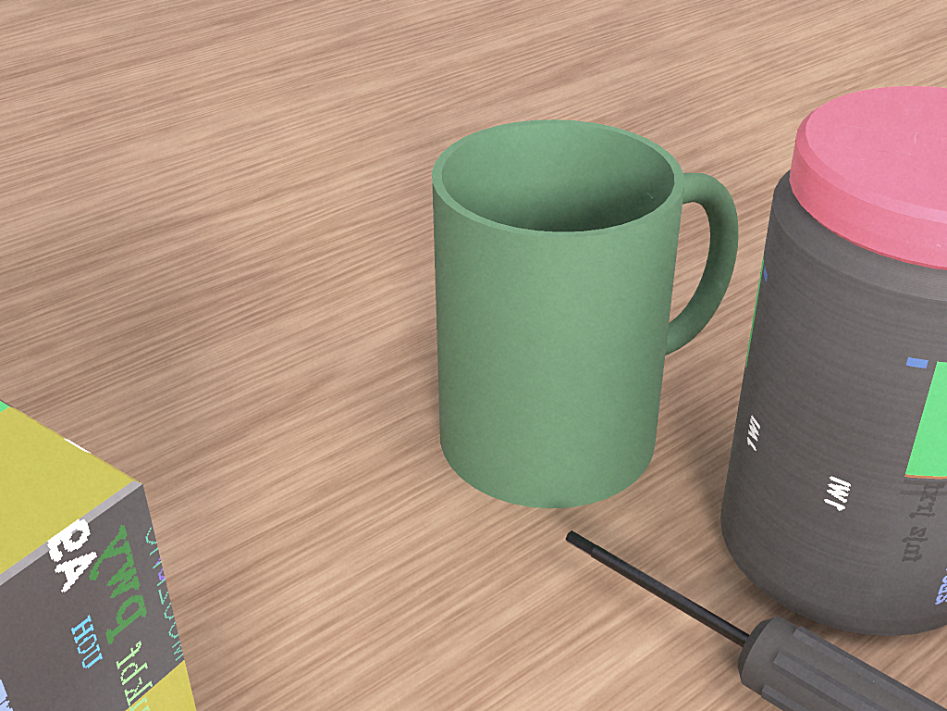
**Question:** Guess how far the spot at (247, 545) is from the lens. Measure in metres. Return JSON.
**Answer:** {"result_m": 0.373}

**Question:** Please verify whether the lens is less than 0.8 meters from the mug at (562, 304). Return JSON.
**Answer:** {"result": true}

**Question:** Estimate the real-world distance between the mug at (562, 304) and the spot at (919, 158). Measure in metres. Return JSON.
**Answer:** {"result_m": 0.105}

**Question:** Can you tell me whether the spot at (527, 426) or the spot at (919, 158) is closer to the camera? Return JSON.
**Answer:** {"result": "spot at (919, 158)"}

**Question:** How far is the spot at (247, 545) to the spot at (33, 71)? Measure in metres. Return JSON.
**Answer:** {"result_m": 0.432}

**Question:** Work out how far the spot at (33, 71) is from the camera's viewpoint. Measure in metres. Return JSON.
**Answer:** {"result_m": 0.687}

